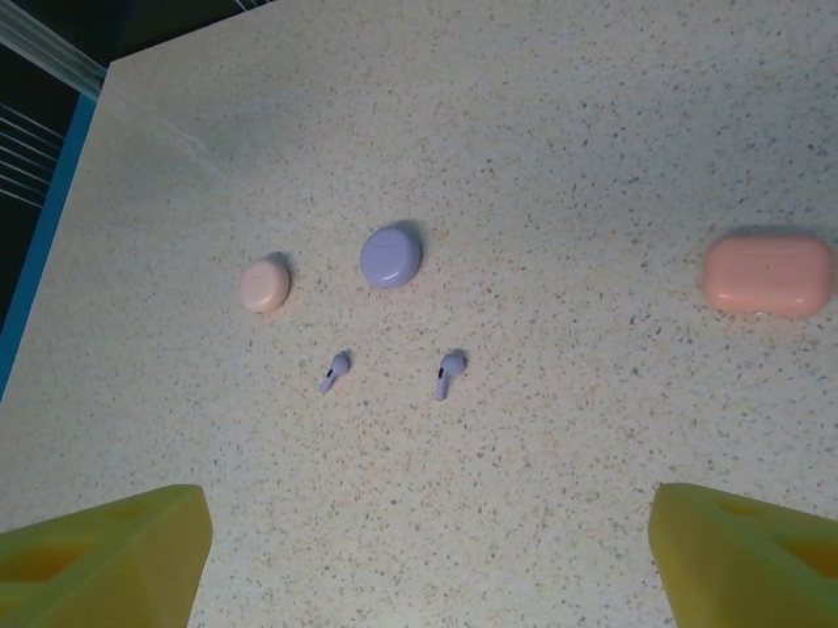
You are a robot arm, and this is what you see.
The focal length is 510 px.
<question>Were the photo reflected across its vertical midline, where would the salmon-orange case at <767, 274> end up, right or left?
A) left B) right</question>
<answer>A</answer>
<question>To drag the salmon-orange case at <767, 274> toward the centre of the photo, which way should it be pulled, left or right?
A) right B) left</question>
<answer>B</answer>
